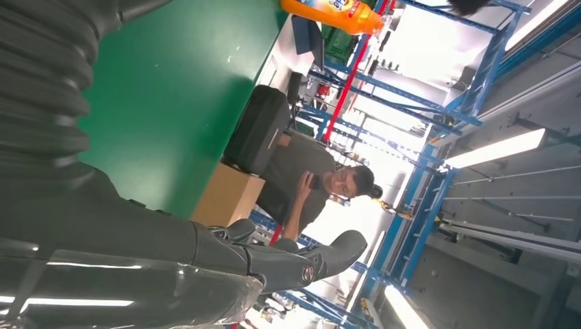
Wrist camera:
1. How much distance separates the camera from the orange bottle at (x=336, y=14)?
About 74.8 centimeters from the camera.
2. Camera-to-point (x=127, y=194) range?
54.6 centimeters.
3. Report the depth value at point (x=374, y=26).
Estimated at 76.9 centimeters.
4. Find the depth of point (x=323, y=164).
Around 177.3 centimeters.
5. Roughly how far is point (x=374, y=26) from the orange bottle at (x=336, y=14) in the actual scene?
About 10.8 centimeters apart.
